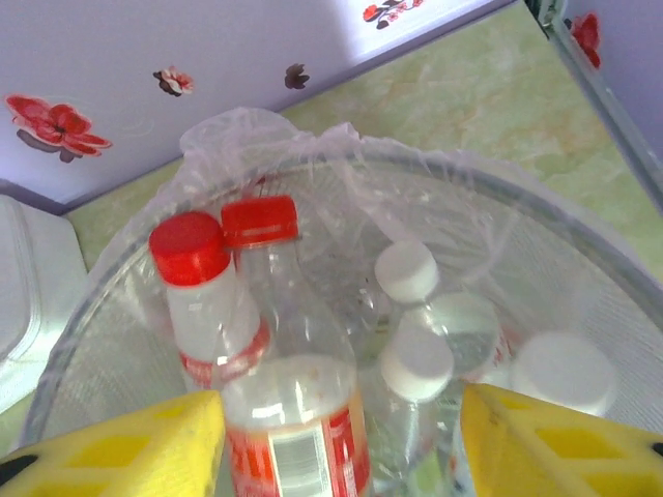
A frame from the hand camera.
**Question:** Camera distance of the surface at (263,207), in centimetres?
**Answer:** 15.4

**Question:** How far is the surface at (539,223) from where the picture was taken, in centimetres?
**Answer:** 13.8

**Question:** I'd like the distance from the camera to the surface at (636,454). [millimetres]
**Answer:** 60

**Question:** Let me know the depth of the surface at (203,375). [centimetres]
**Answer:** 19.2

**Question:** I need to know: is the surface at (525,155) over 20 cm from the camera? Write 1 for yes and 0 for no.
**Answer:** 1

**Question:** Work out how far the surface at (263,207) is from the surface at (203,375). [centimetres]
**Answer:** 9.2

